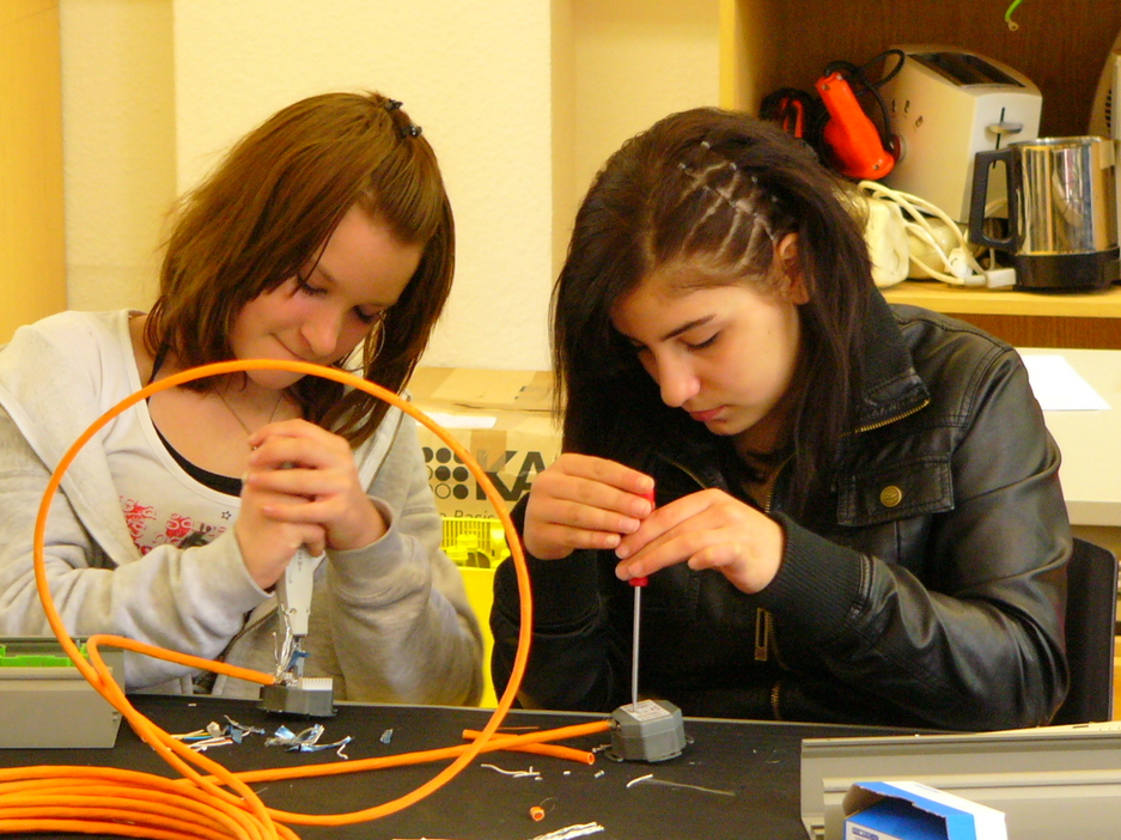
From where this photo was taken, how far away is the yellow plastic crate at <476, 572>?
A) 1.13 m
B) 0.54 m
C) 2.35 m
C
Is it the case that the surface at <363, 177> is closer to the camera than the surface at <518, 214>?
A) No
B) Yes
B
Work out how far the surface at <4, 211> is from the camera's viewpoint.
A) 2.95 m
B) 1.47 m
A
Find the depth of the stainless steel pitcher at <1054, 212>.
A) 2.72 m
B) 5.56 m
A
